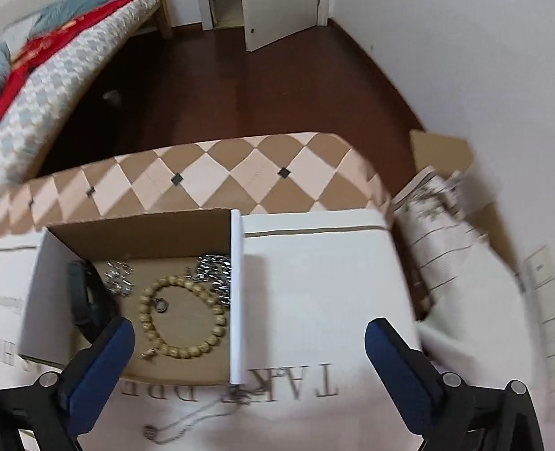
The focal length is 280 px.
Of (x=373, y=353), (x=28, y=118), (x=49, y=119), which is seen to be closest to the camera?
(x=373, y=353)

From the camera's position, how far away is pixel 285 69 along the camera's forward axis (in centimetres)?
129.1

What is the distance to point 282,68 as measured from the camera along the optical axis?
1296 mm

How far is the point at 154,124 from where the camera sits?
104.2 cm

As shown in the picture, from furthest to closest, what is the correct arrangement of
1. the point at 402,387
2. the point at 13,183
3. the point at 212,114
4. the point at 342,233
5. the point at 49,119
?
the point at 212,114
the point at 49,119
the point at 13,183
the point at 342,233
the point at 402,387

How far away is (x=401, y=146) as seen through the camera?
1019 mm

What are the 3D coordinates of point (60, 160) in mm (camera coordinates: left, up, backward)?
(966, 313, -942)

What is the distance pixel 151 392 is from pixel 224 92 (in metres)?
1.244

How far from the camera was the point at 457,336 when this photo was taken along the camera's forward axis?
458mm

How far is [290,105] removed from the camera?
3.641 feet

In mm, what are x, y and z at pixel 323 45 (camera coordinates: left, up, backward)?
(-322, 1159, -1506)

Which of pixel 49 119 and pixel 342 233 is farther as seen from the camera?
pixel 49 119

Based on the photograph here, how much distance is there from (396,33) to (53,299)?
144.4cm

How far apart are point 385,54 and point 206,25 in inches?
53.23

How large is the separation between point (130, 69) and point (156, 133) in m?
0.829

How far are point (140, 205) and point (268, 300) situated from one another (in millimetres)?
176

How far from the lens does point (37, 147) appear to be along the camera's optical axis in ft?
1.374

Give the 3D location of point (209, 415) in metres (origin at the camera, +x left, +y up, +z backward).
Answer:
(0.051, -0.151, -0.179)

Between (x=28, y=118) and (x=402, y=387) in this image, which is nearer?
(x=402, y=387)

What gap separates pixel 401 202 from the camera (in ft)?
2.160

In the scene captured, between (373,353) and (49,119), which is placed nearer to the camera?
(373,353)

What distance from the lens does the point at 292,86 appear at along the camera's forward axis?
1196 millimetres

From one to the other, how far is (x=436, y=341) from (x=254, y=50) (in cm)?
164.8
